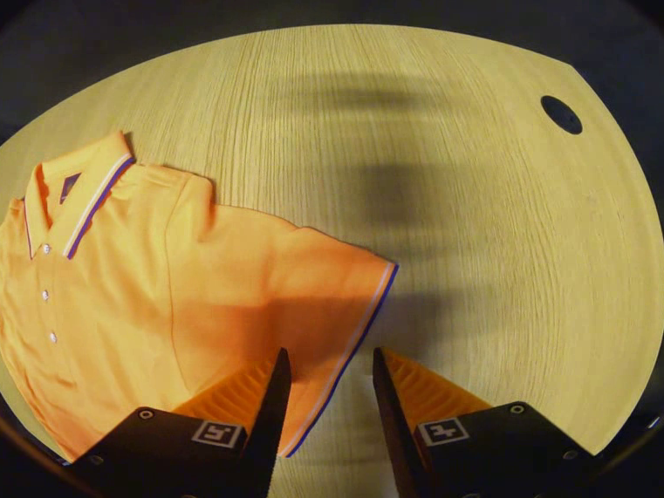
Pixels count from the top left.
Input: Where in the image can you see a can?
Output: Not in frame
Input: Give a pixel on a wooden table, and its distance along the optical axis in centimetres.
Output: (463,220), 15 cm
